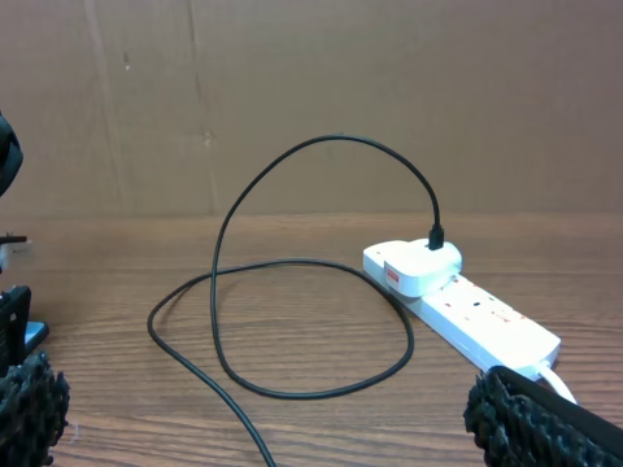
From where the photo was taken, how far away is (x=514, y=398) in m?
0.086

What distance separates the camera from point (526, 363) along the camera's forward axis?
316 millimetres

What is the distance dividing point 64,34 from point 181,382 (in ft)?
1.622

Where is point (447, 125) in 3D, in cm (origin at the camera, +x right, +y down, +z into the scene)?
(17.9, -14.4, 57.4)

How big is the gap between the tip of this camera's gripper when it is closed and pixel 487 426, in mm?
47

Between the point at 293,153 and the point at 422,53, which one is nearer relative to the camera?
the point at 422,53

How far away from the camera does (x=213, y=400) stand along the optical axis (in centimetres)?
31.9

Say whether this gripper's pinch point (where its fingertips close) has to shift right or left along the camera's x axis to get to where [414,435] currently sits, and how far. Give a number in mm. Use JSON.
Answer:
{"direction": "right", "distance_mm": 77}

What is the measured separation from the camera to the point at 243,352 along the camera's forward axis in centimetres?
36.7

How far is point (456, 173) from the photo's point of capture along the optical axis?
0.602 metres

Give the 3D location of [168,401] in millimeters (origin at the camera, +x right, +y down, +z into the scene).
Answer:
(-111, 130, 317)

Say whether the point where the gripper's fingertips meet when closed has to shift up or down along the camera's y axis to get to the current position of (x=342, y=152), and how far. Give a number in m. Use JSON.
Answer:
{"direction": "up", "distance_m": 0.148}

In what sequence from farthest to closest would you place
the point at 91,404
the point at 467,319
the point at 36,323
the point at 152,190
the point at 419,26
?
1. the point at 152,190
2. the point at 419,26
3. the point at 36,323
4. the point at 467,319
5. the point at 91,404

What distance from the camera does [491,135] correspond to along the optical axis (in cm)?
57.8

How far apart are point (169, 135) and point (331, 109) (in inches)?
9.21

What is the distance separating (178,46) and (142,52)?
0.052 meters

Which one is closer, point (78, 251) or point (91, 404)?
point (91, 404)

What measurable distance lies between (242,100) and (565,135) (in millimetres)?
430

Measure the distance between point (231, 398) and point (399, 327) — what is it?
0.552 feet

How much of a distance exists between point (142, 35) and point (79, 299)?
0.349 metres

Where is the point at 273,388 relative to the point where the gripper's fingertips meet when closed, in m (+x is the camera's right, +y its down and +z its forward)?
(-0.023, 0.087, 0.234)

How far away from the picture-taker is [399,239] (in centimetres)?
55.2

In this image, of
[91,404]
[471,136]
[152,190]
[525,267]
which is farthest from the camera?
[152,190]

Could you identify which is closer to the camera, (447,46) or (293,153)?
(447,46)

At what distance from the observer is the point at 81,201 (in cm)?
64.1

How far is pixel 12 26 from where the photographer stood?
53.5cm

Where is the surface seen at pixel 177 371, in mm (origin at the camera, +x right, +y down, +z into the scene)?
(-113, 116, 345)
